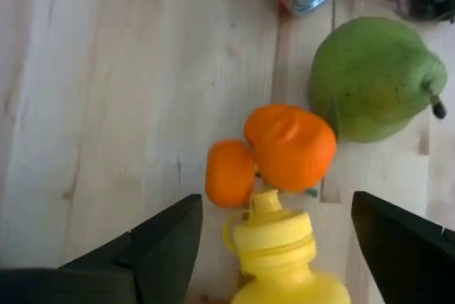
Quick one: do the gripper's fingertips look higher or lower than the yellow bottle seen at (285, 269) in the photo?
Higher.

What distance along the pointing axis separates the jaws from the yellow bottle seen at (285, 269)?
Approximately 31 millimeters.

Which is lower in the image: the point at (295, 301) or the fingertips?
The point at (295, 301).

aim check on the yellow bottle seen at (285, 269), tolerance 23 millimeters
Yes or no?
No.

